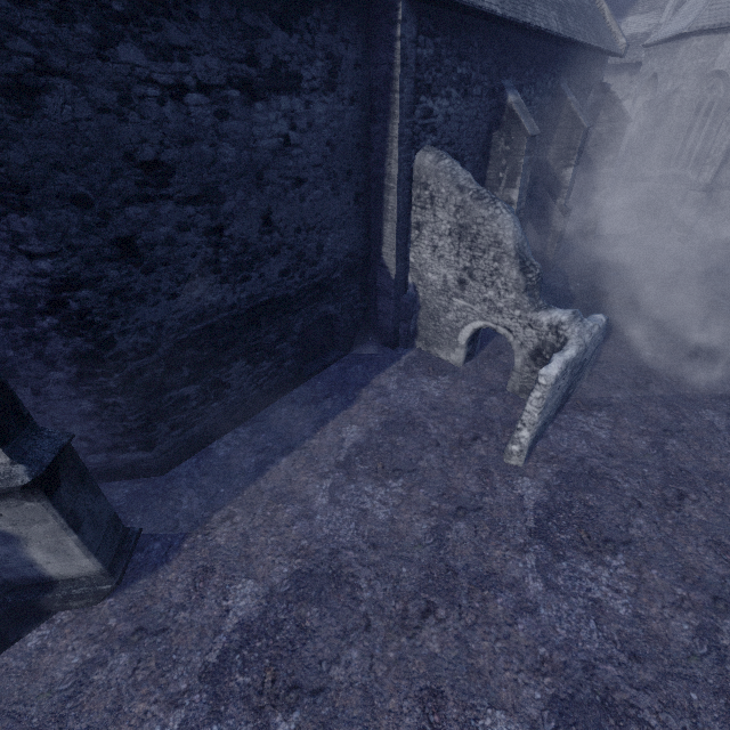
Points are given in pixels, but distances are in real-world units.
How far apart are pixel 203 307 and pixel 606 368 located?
9.15m

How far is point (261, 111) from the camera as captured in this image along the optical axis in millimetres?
5625

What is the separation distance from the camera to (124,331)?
5.28 metres

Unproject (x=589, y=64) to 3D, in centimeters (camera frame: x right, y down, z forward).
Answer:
(794, -1065, 1294)

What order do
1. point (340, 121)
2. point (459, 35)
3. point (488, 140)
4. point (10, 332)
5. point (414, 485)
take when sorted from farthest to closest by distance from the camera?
1. point (488, 140)
2. point (459, 35)
3. point (340, 121)
4. point (414, 485)
5. point (10, 332)

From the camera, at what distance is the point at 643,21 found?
19.5 metres

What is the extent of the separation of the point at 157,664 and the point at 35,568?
6.28 feet

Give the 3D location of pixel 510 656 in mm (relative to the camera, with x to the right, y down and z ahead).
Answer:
(1720, 3446, 4316)

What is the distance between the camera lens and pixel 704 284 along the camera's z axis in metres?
13.0

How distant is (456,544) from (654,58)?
23279mm

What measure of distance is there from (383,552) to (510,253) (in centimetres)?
577

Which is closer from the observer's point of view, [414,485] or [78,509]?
[78,509]

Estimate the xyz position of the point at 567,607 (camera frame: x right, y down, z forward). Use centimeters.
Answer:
(262, 314, 472)

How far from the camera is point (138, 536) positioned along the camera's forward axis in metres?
5.35

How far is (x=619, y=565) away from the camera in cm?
514

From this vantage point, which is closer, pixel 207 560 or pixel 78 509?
pixel 78 509

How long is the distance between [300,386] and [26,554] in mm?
5332

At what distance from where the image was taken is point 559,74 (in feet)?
37.6

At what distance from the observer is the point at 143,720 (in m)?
3.94

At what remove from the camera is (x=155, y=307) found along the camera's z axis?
548 cm

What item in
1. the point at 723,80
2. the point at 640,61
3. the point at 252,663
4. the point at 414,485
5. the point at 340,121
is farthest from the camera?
the point at 640,61

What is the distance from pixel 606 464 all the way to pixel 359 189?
7252 mm

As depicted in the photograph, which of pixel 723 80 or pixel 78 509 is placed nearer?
pixel 78 509
